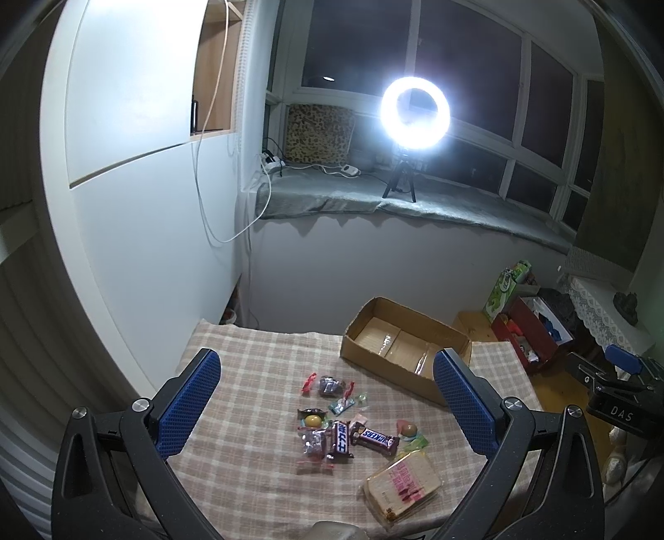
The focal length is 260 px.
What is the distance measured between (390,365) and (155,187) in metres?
0.51

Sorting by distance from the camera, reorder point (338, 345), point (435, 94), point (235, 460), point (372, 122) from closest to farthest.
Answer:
point (235, 460), point (338, 345), point (435, 94), point (372, 122)

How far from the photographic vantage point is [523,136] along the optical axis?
123.0cm

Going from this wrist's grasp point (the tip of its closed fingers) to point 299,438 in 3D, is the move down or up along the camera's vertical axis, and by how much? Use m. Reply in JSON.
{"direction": "down", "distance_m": 0.230}

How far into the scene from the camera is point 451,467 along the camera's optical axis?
30.9 centimetres

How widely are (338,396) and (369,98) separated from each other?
4.805ft

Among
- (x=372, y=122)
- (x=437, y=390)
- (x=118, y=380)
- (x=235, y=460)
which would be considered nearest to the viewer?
(x=118, y=380)

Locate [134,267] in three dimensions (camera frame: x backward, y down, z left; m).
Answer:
(-0.293, -0.013, 0.278)

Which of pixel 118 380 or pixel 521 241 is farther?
pixel 521 241

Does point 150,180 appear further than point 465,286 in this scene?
No

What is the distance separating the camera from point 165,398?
70 mm

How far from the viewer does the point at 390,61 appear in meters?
1.07

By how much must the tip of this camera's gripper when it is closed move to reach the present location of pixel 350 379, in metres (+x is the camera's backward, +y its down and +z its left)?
(-0.340, 0.166, -0.045)

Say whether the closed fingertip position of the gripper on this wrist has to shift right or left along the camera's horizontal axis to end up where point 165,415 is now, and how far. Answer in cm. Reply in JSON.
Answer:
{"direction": "left", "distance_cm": 5.3}

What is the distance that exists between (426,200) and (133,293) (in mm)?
981

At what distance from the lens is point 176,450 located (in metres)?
0.06

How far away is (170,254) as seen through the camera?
402mm

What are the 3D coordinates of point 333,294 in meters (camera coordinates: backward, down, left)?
(-1.008, 0.073, -0.025)

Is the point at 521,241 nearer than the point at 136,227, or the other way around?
the point at 136,227

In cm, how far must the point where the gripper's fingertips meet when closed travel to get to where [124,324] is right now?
31.6

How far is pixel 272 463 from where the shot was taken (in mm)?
310

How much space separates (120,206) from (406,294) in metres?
0.99

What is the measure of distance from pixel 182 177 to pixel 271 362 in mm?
402

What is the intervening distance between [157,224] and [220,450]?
1.241ft

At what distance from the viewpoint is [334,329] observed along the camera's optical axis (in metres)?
1.11

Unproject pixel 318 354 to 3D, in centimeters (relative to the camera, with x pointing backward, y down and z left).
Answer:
(-51.5, 16.2, 1.9)

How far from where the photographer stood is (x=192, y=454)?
0.29 meters
